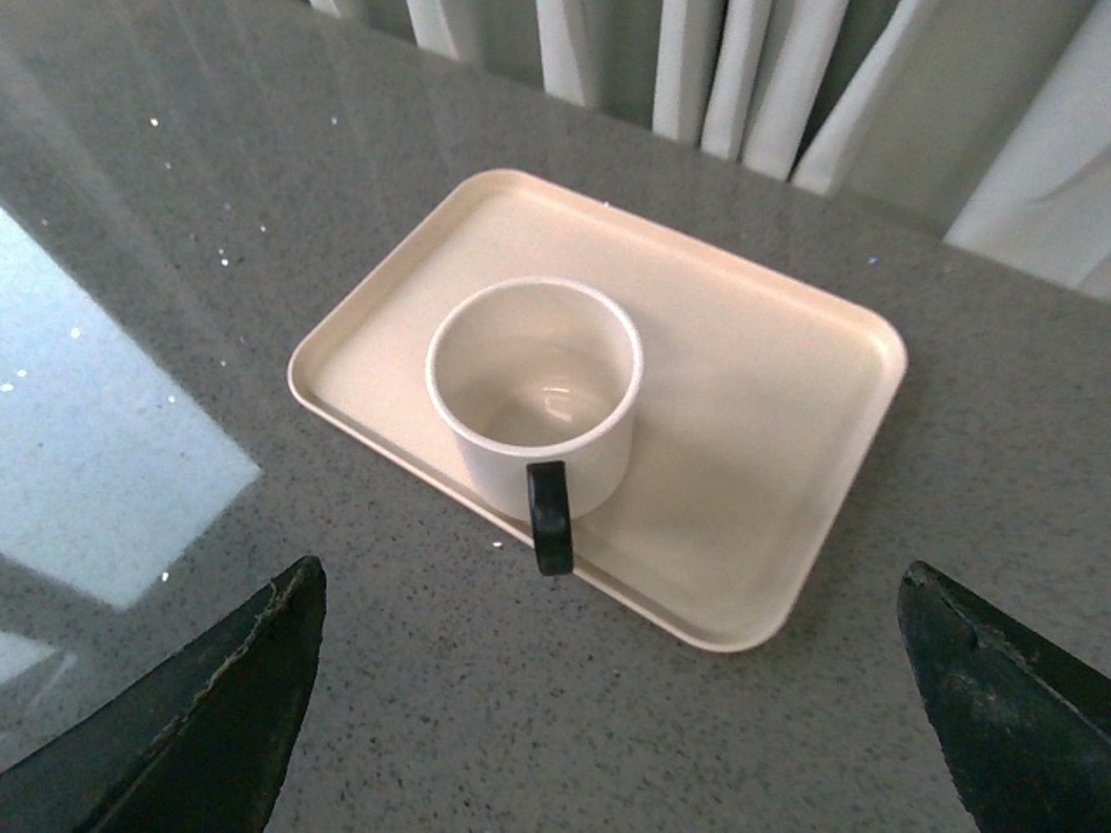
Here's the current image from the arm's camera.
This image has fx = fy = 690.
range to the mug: 35.6 centimetres
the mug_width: 8.1 centimetres
